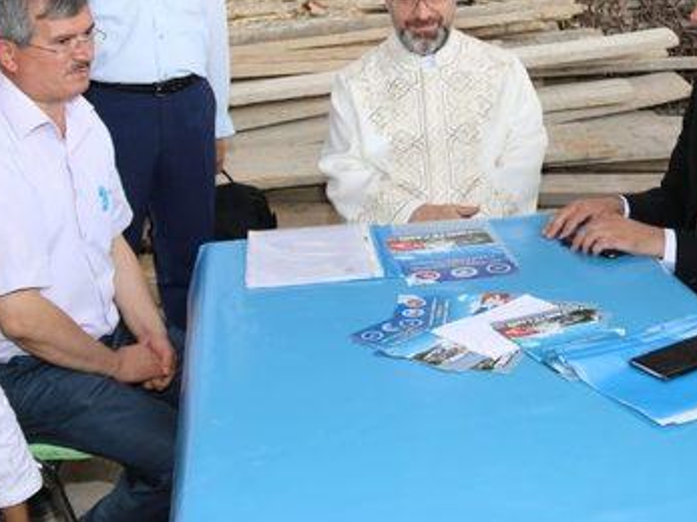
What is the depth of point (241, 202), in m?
5.086
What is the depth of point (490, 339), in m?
2.445
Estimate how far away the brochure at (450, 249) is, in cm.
306.1
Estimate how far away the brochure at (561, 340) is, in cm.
242.8
